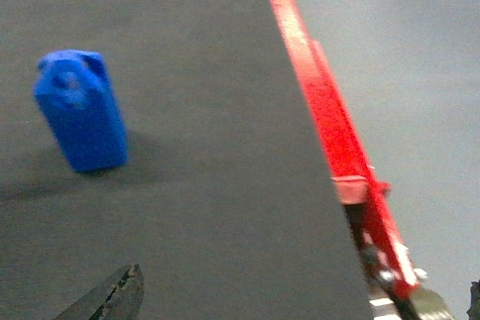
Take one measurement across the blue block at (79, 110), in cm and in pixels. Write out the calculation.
Actual size ≈ 5.0 cm
Opposite edges: (47, 121), (114, 100)
Size in the image = √((114 − 47)² + (121 − 100)²) = 70 px
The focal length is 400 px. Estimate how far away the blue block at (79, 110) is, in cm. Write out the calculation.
Distance from the camera = focal length × actual size ÷ size in the image = 400 × 5.0 ÷ 70 = 28.6 cm
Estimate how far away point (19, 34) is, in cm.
45.7
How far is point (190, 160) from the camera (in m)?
0.346
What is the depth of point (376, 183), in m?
0.363
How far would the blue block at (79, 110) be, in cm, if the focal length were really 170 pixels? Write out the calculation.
Distance from the camera = focal length × actual size ÷ size in the image = 170 × 5.0 ÷ 70 = 12.1 cm
